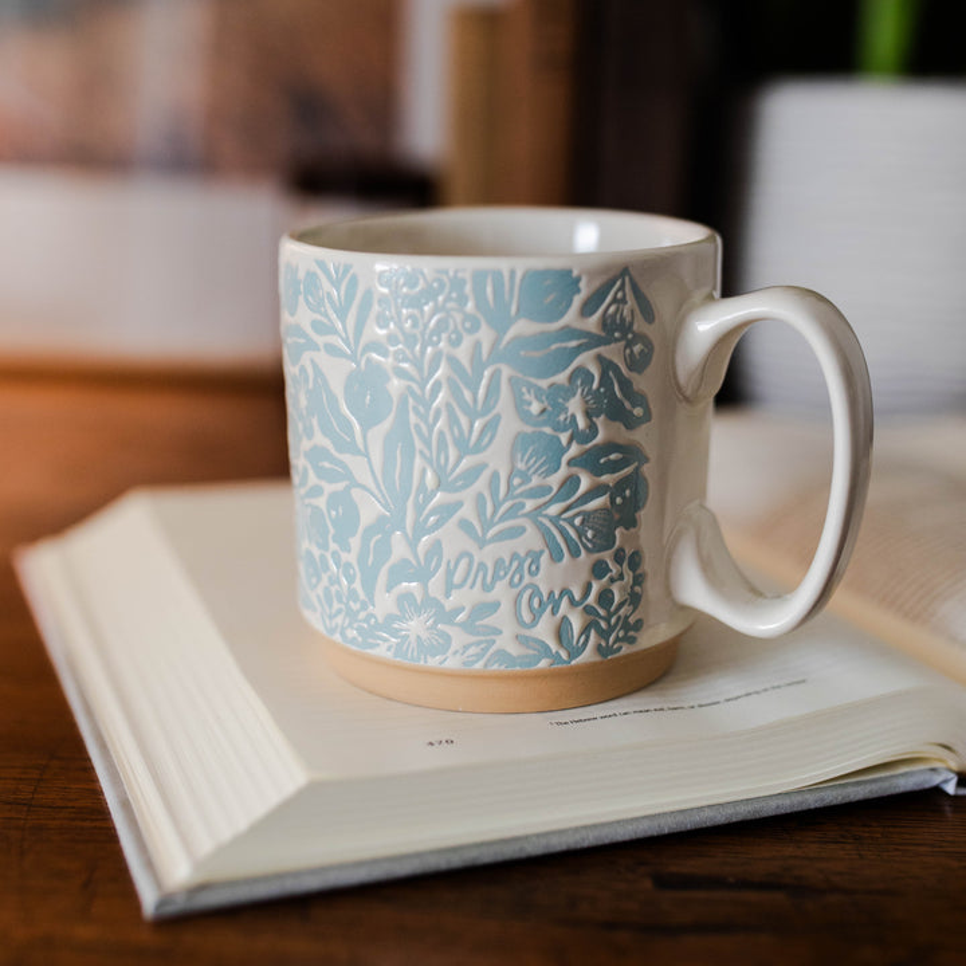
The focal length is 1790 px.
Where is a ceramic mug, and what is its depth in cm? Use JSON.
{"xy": [530, 450], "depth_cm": 35.8}
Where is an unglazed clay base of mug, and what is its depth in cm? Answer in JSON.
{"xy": [501, 683], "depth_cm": 37.1}
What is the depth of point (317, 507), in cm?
38.2
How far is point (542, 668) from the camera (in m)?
0.37
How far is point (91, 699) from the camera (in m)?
0.41
